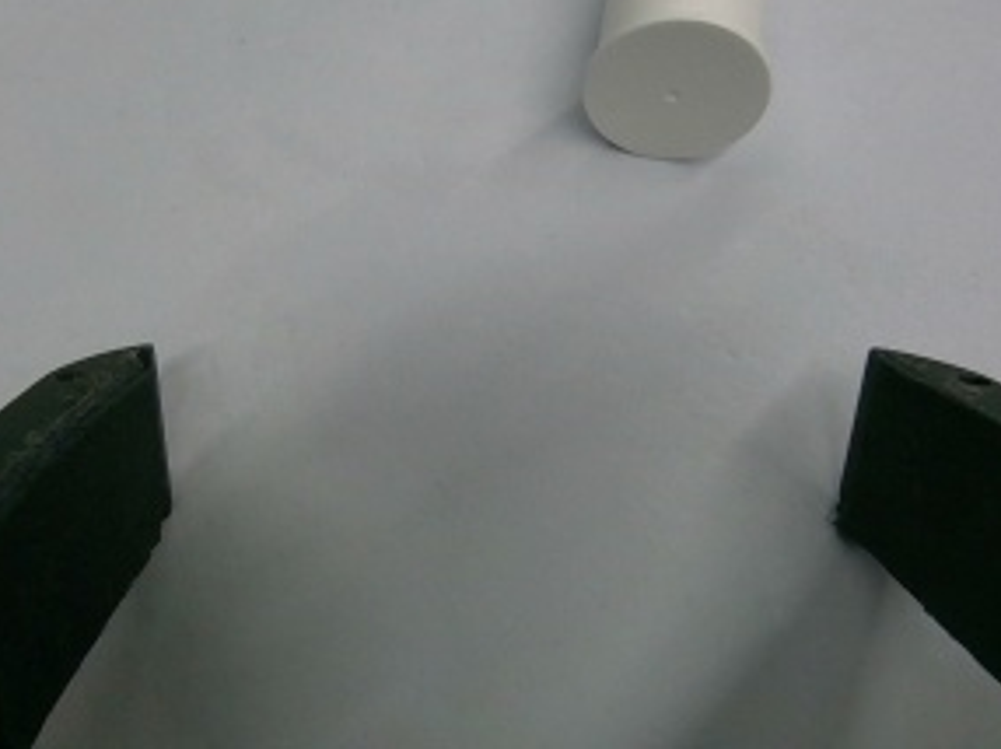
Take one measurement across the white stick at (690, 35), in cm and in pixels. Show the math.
Actual size ~ 2.2 cm
Edge pixels: (600, 35), (761, 35)
Size in the image = 761 - 600 = 161 px
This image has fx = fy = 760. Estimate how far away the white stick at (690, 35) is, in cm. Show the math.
Depth = focal length * actual size / size in the image = 760 * 2.2 / 161 = 10.4 cm
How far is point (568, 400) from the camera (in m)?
0.108
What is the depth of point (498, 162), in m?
0.127
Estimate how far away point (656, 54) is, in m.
0.109
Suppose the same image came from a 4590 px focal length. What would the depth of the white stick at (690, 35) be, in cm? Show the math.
Depth = focal length * actual size / size in the image = 4590 * 2.2 / 161 = 62.7 cm
